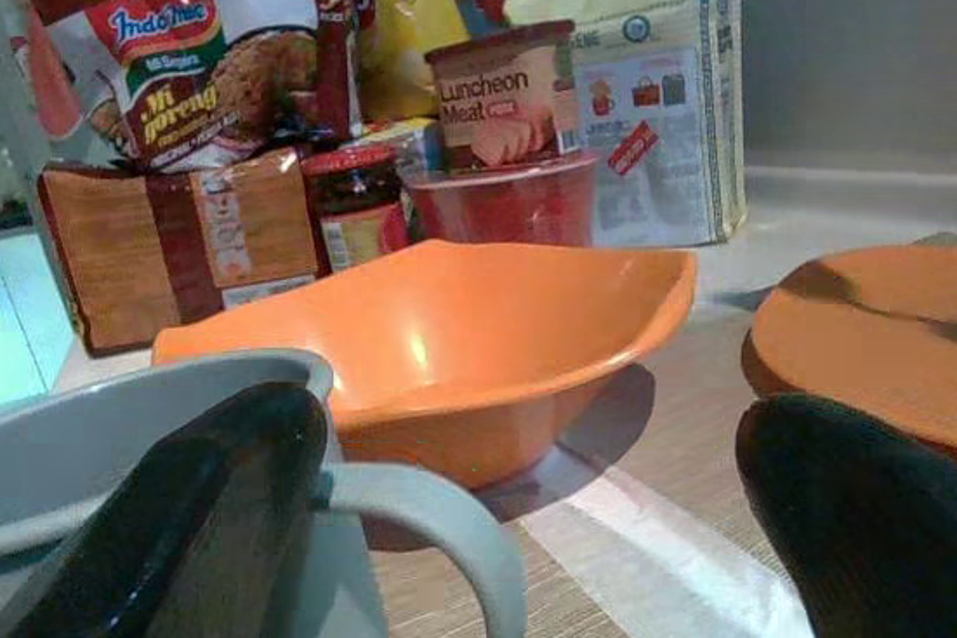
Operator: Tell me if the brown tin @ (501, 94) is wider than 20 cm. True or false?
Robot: False.
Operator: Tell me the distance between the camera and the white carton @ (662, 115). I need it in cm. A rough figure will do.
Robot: 48 cm.
